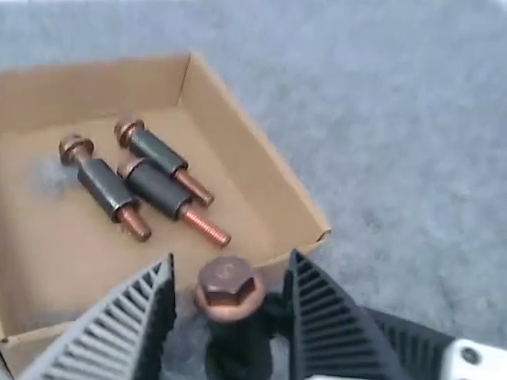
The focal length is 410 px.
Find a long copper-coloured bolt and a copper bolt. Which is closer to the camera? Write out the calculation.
Long copper-coloured bolt: at (132, 135), depth: about 24.9 cm
Copper bolt: at (229, 291), depth: about 12.2 cm
Depths: 12.2 < 24.9
Answer: copper bolt
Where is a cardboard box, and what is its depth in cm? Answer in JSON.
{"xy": [44, 252], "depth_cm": 21.0}
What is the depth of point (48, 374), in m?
0.09
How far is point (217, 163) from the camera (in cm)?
27.5
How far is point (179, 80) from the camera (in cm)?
28.7
